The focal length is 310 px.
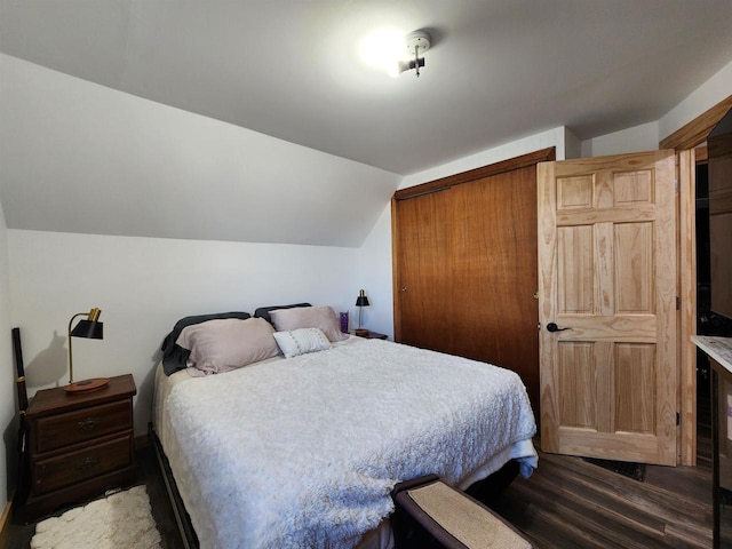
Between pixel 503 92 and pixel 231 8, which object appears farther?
pixel 503 92

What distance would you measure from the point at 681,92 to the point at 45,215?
4.15 m

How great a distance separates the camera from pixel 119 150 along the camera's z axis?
199cm

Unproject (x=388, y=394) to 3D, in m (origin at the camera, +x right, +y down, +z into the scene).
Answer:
(0.11, 0.62, 1.60)

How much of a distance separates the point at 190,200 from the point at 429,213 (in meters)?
2.23

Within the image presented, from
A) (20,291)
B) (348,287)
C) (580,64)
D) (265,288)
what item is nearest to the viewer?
(580,64)

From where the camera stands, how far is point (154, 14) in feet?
4.08

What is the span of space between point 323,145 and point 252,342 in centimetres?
169

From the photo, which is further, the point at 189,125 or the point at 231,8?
the point at 189,125

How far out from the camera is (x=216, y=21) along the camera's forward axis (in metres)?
1.28

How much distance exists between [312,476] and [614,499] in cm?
191

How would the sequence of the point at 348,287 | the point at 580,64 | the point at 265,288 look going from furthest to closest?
1. the point at 348,287
2. the point at 265,288
3. the point at 580,64

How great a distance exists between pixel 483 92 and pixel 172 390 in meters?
2.54

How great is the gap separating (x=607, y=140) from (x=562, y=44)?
4.94 feet

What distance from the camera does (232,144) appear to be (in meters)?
2.30

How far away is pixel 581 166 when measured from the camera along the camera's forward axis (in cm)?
223

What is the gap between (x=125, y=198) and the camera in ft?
7.29

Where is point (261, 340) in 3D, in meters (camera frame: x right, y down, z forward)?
(-0.81, 0.51, 2.41)

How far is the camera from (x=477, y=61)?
157 centimetres

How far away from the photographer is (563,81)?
5.86ft

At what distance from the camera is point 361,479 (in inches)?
41.3

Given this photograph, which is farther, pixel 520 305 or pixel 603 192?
pixel 520 305

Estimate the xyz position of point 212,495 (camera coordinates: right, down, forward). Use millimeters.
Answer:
(-538, 774, 1087)
